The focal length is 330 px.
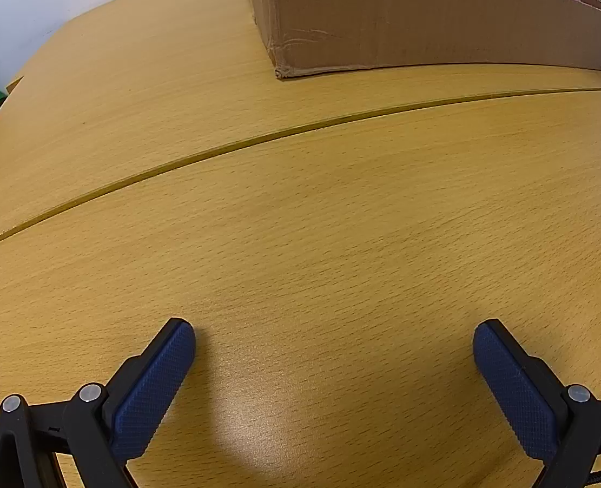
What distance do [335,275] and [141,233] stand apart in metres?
0.095

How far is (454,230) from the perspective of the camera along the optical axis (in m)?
0.137

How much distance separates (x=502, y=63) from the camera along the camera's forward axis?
0.219m

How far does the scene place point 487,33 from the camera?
19.2 cm

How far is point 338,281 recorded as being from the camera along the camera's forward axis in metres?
0.129

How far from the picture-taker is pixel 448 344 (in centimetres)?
11.1

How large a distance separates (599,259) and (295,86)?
0.693 feet

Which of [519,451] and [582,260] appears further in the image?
[582,260]

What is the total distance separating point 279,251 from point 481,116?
0.156 m

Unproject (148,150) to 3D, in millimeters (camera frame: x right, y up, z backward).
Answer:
(-93, 54, -180)

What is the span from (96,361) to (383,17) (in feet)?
0.825

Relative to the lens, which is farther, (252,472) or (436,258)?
(436,258)

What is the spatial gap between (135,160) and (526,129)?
24.8 cm

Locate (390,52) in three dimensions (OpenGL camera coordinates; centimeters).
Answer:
(6.1, 13.6, -20.1)

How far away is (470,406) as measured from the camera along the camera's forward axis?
0.097 m

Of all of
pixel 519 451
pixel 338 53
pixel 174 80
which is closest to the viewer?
pixel 519 451

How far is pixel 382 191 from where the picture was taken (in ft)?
0.497

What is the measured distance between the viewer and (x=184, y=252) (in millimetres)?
142

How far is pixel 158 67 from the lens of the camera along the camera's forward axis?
0.245 m

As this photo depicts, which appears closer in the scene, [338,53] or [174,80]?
[338,53]

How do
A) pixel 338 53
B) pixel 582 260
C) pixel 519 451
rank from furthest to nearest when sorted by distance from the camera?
pixel 338 53, pixel 582 260, pixel 519 451

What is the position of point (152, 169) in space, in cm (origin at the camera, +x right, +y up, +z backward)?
(-8.4, 4.0, -17.1)

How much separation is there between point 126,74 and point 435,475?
1.154 ft
